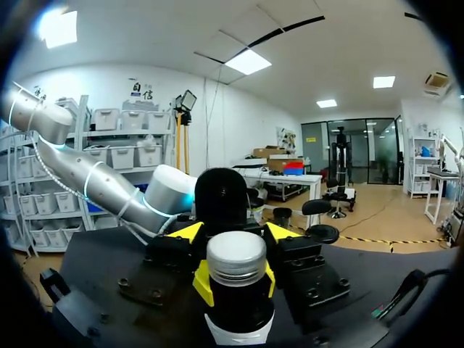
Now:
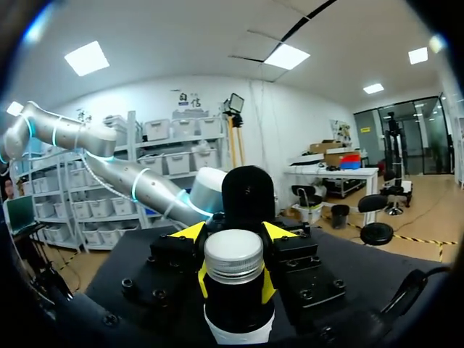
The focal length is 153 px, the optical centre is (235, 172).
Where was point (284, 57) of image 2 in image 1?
[245, 62]
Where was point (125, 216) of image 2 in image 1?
[68, 213]
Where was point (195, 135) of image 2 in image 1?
[142, 129]
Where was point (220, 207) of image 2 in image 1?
[178, 209]
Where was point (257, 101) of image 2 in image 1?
[208, 101]
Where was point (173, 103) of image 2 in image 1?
[126, 92]
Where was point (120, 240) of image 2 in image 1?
[70, 241]
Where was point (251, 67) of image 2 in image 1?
[211, 66]
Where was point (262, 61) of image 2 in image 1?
[223, 63]
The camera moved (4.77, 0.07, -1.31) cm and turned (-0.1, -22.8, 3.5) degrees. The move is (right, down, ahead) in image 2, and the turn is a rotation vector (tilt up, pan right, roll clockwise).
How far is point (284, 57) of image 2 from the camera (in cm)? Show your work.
Same point in image 1: (245, 62)
Lens distortion: too large to triangulate
Depth by eye ≈ 168.2 cm
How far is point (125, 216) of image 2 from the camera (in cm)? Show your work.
Same point in image 1: (68, 213)
Lens distortion: too large to triangulate
Depth by eye ≈ 141.2 cm
